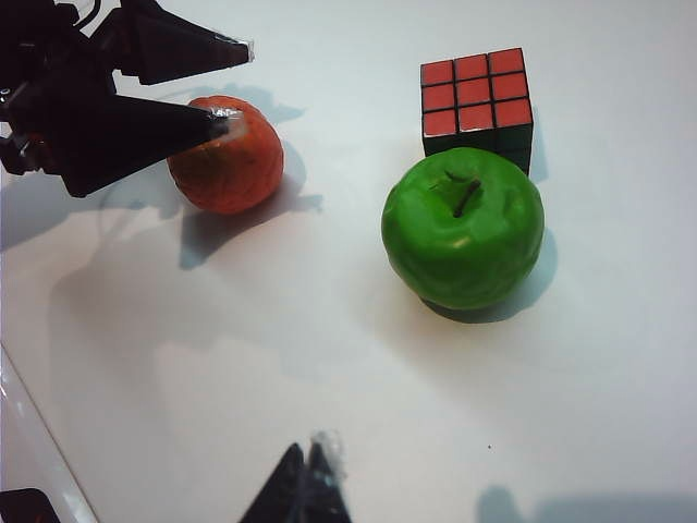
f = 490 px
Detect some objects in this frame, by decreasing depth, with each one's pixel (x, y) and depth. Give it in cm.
1. orange fruit: [223, 174], 29.2 cm
2. red Rubik's cube: [479, 100], 26.7 cm
3. green apple: [463, 228], 22.3 cm

